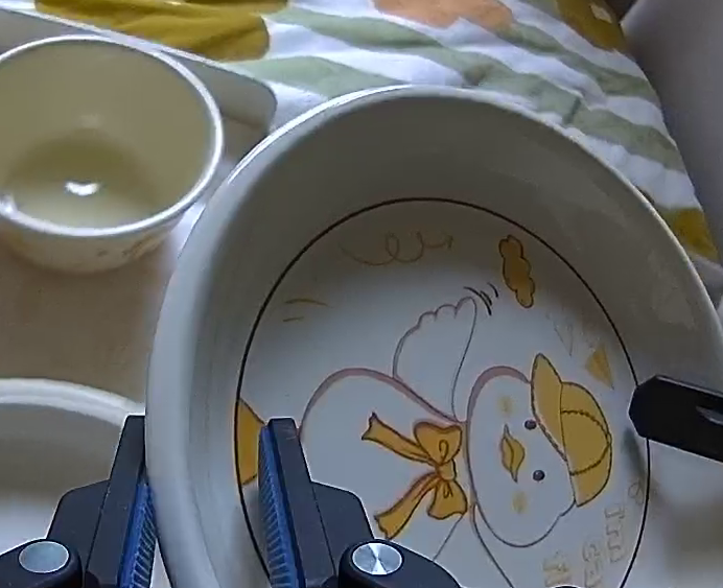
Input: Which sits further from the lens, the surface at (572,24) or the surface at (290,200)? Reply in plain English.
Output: The surface at (572,24) is the farther one.
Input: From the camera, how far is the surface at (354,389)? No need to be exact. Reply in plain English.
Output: About 144 mm.
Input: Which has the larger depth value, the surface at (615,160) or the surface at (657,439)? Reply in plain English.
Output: I'd go with the surface at (615,160).
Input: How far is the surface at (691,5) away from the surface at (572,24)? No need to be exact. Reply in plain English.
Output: Estimated: 381 mm.
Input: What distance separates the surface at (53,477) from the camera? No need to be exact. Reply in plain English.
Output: Roughly 225 mm.
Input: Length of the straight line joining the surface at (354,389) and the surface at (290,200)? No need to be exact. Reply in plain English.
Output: It comes to 45 mm.
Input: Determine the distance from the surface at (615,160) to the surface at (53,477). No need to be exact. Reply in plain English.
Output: Around 959 mm.
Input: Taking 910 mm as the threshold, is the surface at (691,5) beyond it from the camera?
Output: yep
